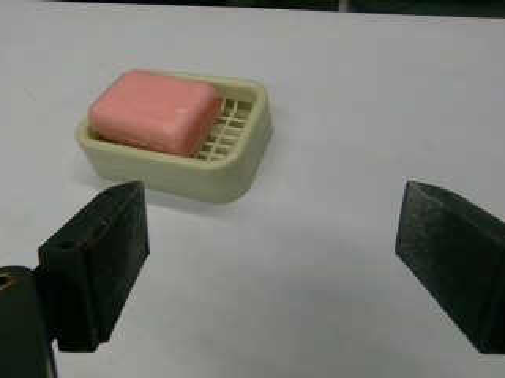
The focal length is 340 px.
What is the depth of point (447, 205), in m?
0.082
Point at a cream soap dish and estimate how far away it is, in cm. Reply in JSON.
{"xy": [245, 161], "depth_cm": 20.9}
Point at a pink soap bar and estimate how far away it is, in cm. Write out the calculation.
Location: (155, 111)
Endpoints: (97, 100), (213, 123)
Apparent size = sqrt((213 - 97)^2 + (123 - 100)^2) = 118 px
Real size: about 7.9 cm
Depth = focal length * real size / apparent size = 340 * 7.9 / 118 = 22.8 cm
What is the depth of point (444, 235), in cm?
8.2
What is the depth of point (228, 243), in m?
0.203
